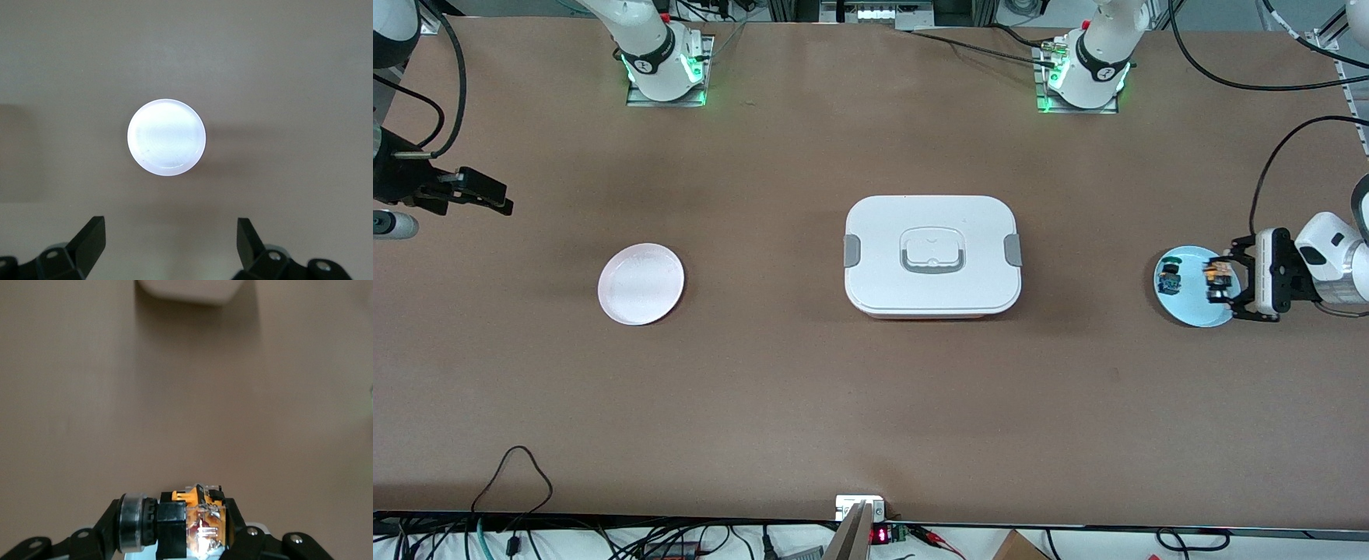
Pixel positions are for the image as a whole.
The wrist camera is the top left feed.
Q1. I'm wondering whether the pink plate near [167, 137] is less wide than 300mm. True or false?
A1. True.

